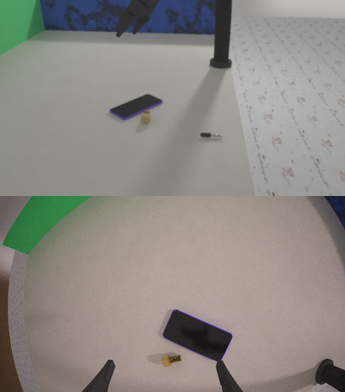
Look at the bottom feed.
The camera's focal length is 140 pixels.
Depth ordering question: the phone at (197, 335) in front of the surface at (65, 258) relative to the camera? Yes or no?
yes
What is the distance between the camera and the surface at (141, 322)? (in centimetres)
36
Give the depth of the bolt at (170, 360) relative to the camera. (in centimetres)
31
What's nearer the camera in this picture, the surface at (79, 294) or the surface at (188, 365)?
surface at (188, 365)
